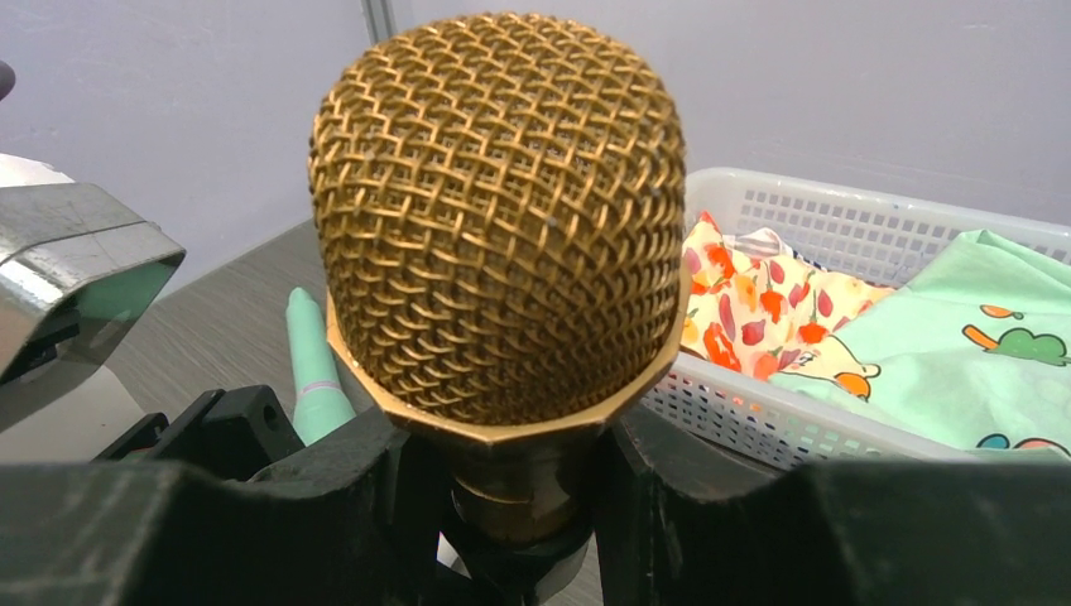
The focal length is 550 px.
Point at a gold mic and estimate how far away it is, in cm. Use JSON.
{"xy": [496, 158], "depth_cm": 6.2}
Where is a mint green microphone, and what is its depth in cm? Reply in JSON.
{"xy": [321, 409], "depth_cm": 38.2}
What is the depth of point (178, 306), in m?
0.554
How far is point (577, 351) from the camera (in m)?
0.072
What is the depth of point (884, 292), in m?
0.436
